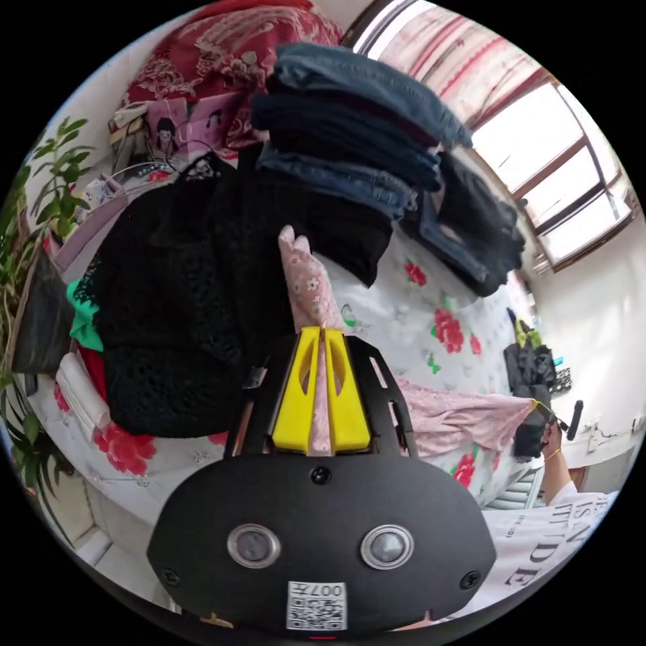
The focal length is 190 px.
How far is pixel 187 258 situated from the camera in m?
0.121

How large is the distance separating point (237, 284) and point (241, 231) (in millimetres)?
62

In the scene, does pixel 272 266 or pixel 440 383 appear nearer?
pixel 272 266

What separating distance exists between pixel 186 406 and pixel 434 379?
0.456m

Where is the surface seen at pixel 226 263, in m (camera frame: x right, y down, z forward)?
(-0.106, -0.068, 0.177)

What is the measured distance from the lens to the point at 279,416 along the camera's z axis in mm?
68

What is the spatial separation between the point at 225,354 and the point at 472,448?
0.645 metres

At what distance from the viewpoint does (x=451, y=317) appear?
48.0 centimetres

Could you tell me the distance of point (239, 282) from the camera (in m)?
0.187

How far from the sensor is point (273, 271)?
0.695 ft

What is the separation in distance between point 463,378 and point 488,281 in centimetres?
37.7

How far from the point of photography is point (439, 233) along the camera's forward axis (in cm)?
43.0

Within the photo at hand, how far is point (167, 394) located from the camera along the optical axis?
13.7cm

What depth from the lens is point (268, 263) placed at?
207 mm

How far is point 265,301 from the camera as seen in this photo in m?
0.208

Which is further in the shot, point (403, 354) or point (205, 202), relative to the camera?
point (403, 354)

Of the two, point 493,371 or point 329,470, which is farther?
point 493,371

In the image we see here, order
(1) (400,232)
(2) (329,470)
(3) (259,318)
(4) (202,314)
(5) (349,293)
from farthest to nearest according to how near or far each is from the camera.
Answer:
(1) (400,232), (5) (349,293), (3) (259,318), (4) (202,314), (2) (329,470)

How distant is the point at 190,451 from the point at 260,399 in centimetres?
24.1

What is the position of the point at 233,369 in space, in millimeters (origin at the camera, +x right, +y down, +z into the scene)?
(-98, 43, 183)

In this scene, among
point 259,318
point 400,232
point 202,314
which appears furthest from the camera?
point 400,232

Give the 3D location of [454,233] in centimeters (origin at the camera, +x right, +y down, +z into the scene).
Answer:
(33.6, -24.9, 39.2)

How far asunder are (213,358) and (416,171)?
427mm
